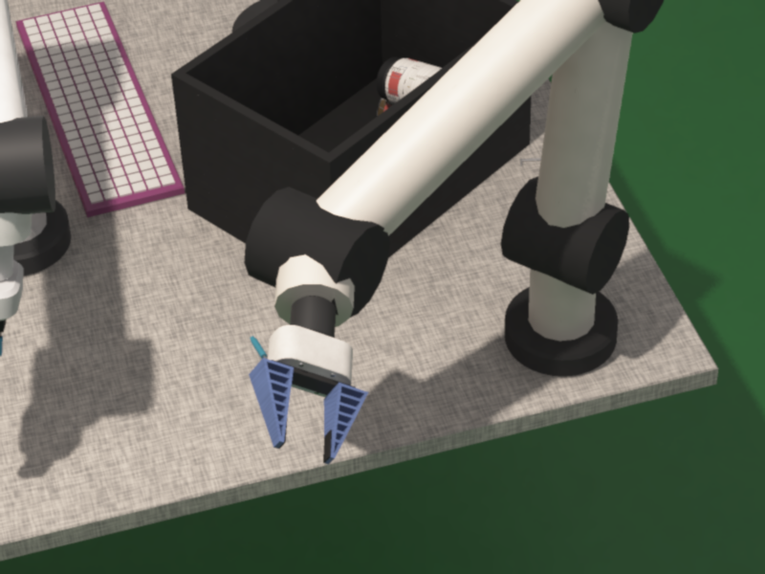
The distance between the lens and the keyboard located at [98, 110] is 276 cm.
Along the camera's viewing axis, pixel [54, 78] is 281 cm out.
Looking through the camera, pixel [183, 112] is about 252 cm away.
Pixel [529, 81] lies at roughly 210 cm from the camera.
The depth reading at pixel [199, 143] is 253 cm.
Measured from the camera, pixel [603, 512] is 310 cm away.
